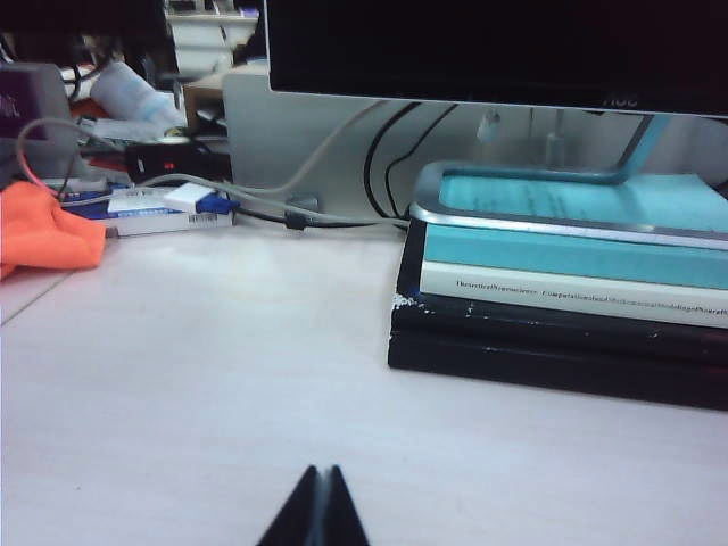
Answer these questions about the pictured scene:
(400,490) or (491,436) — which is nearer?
(400,490)

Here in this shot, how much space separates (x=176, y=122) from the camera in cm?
72.8

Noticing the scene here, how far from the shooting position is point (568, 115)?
1.742 feet

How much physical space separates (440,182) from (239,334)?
21.9 cm

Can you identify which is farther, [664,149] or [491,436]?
[664,149]

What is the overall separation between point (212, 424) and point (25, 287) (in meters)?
0.274

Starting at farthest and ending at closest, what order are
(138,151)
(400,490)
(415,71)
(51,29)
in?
(51,29)
(138,151)
(415,71)
(400,490)

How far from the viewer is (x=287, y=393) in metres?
0.368

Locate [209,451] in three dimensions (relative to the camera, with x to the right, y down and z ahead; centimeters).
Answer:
(-9.9, 11.1, 32.0)

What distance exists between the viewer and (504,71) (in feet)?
1.262

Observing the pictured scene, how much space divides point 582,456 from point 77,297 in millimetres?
434

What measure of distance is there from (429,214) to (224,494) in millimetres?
236

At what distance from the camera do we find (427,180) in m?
0.465

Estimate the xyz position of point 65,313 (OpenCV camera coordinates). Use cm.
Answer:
(-26.3, 3.6, 44.8)

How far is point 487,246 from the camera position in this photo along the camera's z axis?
0.383 metres

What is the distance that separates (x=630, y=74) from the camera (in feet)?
1.230

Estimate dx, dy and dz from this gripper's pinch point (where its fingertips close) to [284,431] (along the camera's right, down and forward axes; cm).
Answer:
(-4.7, 6.7, 24.0)

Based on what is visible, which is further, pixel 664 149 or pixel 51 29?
pixel 51 29

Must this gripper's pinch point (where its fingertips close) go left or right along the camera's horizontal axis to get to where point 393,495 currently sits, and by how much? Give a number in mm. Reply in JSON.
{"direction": "right", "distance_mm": 22}

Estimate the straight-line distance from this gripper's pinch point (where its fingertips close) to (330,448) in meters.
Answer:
0.241

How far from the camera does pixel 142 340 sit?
417 millimetres

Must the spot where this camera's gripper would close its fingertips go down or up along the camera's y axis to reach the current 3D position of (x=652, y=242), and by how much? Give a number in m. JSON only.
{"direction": "up", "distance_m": 0.058}

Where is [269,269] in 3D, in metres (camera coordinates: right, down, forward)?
(-0.104, -0.002, 0.528)

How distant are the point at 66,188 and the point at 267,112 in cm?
27.6

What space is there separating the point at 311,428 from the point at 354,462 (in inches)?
1.57

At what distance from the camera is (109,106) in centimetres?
71.7

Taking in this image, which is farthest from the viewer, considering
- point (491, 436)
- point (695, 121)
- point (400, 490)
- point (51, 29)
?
point (51, 29)
